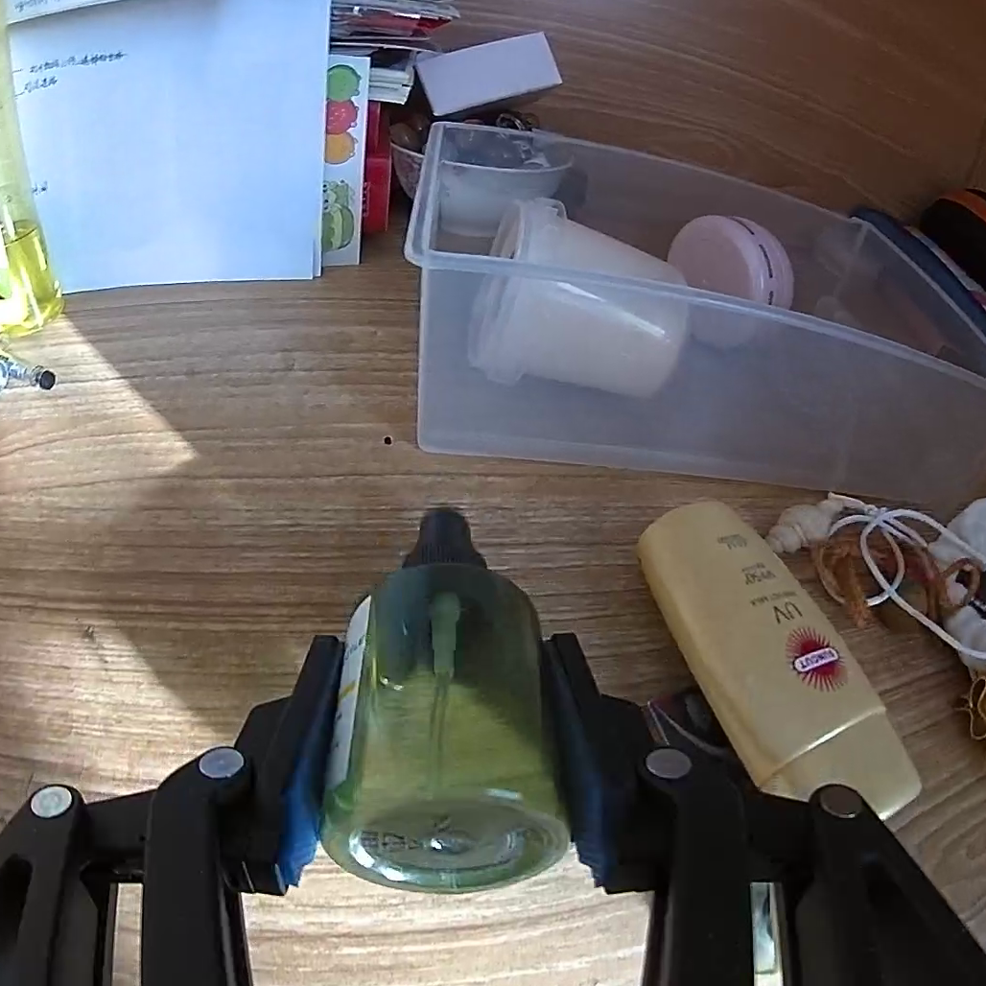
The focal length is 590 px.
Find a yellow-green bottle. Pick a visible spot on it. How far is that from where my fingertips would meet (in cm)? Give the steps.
Where the fingertips would meet: pixel (447, 660), depth: about 13.1 cm
Yellow-green bottle: pixel (439, 781), depth: about 7.6 cm
Ahead = object depth - fingertip depth = 7.6 - 13.1 = -5.5 cm
Right of the fingertips: about -0.1 cm
Down from the fingertips: about 0.4 cm
Distance = sqrt(ahead^2 + right^2 + down^2) = sqrt((-5.5)^2 + (-0.1)^2 + 0.4^2) = 5.5 cm
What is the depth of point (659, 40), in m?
0.280
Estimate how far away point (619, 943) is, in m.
0.104
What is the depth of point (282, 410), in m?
0.205
